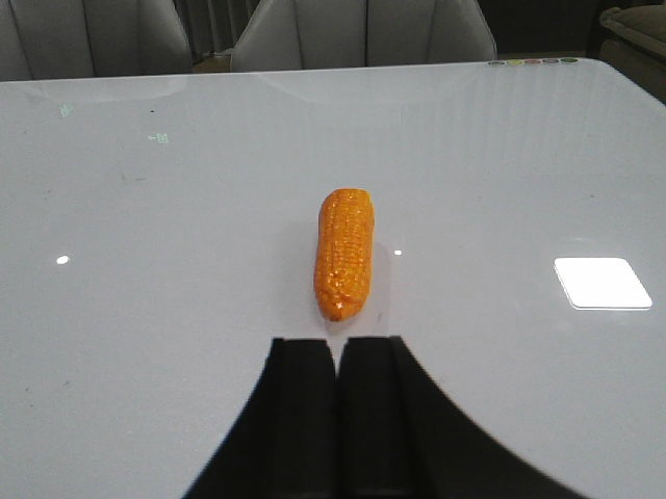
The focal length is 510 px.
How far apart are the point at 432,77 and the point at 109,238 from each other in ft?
1.826

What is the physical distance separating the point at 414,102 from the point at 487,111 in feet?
0.329

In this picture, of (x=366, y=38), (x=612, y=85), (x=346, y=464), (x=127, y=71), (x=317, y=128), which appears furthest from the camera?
(x=127, y=71)

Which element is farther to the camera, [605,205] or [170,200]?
[170,200]

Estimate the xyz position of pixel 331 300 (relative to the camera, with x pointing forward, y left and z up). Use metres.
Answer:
(0.328, -0.001, -0.041)

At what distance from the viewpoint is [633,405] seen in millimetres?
284

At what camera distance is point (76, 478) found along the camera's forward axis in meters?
0.264

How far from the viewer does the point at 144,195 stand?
0.515m

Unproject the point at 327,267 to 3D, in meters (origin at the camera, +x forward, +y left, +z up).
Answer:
(0.342, 0.002, -0.020)

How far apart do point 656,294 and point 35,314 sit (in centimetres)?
43.7

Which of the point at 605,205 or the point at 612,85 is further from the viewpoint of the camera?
the point at 612,85

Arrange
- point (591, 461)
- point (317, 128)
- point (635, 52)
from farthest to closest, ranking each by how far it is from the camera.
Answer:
point (635, 52)
point (317, 128)
point (591, 461)

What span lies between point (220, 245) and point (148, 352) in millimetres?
124

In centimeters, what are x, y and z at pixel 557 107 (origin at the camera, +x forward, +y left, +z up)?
(66.7, -29.4, 16.8)

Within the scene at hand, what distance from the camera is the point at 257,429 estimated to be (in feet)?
0.269

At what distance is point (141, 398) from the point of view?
11.98 inches

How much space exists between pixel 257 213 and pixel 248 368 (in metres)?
0.190

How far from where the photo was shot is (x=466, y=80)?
0.780 meters

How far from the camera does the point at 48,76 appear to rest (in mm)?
1133

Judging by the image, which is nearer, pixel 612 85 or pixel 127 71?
pixel 612 85

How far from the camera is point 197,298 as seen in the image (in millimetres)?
377

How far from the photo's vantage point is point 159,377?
316mm

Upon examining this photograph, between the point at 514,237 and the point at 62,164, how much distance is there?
1.615ft
